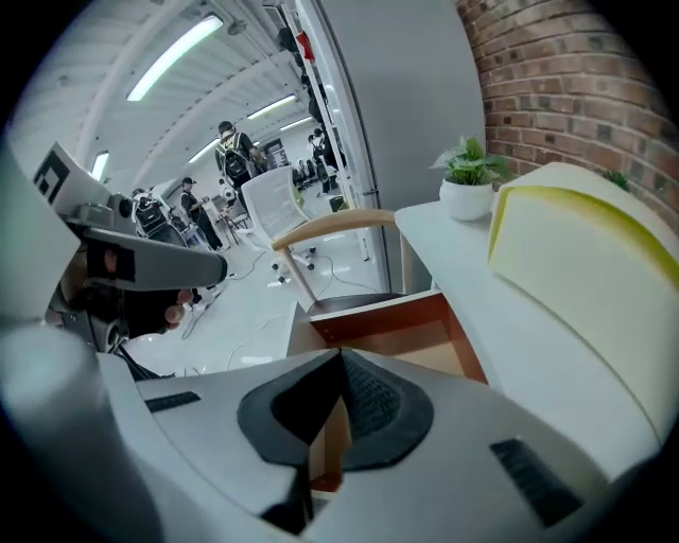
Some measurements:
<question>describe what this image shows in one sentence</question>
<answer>A fisheye view from a gripper camera shows the gripper's jaws in front of an open wooden compartment beside a white surface, with people working in a bright room behind.</answer>
<question>Between the drawer at pixel (x=424, y=319) and the spot at (x=392, y=296), what's closest to the camera? Tell me briefly.</question>
<answer>That would be the drawer at pixel (x=424, y=319).</answer>
<question>Let me know how far beyond the spot at (x=436, y=231) the spot at (x=357, y=143) sits along the viewing direction. Give it in cm. Roughly is fine. Tell me briefly.</question>
<answer>28 centimetres behind.</answer>
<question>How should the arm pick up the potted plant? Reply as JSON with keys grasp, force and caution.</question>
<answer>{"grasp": "close on the sides of the white pot, not the leaves", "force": "gentle but firm", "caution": "keep it upright and move slowly so nothing spills"}</answer>
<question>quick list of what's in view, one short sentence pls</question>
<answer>Gripper jaws, an open wooden compartment, a white surface, a potted plant, chairs, a brick-patterned wall, ceiling lights and several people.</answer>
<question>What's the distance to the spot at (x=394, y=185) from the camera position? Give it in cm. Roughly is fine. Tell me briefly.</question>
<answer>It's 53 centimetres away.</answer>
<question>Compare the depth of the spot at (x=260, y=287) and the spot at (x=482, y=189); which is closer to the camera? Tell me briefly.</question>
<answer>The nearer one is the spot at (x=482, y=189).</answer>
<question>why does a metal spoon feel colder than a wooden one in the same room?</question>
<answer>Metal conducts heat away from your hand faster than wood does, so it feels colder at the same temperature.</answer>
